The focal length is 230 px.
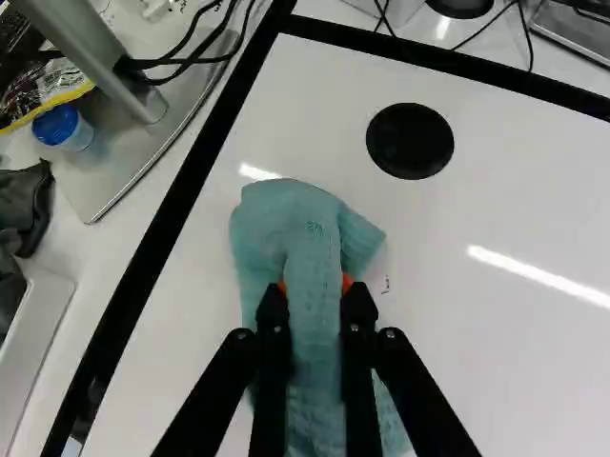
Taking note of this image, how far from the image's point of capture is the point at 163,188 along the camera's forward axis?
0.290 m

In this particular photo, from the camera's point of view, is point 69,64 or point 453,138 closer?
point 453,138

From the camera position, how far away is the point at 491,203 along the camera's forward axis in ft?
0.710

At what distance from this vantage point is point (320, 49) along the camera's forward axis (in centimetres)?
26.3

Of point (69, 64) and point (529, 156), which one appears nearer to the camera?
point (529, 156)

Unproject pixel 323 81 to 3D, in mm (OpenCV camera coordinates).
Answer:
(11, -176, 254)

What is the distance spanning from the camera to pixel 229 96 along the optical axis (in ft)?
1.032

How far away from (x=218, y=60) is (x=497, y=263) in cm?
39.0

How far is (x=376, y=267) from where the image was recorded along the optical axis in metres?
0.209

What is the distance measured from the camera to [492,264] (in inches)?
8.04

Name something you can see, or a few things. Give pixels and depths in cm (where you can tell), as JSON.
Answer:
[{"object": "flat black disc", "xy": [409, 142], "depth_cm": 23.3}, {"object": "green towel", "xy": [311, 223]}]

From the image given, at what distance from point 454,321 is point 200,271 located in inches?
9.17

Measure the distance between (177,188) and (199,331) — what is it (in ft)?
0.605

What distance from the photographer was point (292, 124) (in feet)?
0.800

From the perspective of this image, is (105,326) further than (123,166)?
No

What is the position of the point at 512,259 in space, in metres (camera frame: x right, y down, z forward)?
(0.182, 0.020, 0.204)

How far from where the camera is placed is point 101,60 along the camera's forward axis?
213mm

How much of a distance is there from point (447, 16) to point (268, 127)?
25.2cm
